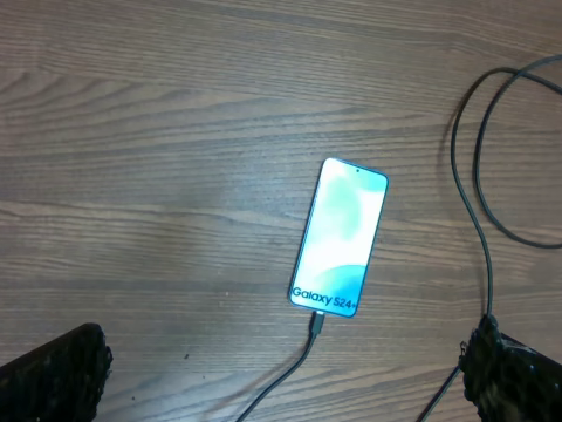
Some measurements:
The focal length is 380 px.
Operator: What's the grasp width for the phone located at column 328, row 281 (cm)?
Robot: 7.4 cm.
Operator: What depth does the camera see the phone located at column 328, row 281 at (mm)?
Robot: 398 mm.
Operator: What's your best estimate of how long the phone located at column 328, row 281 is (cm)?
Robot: 15.8 cm.
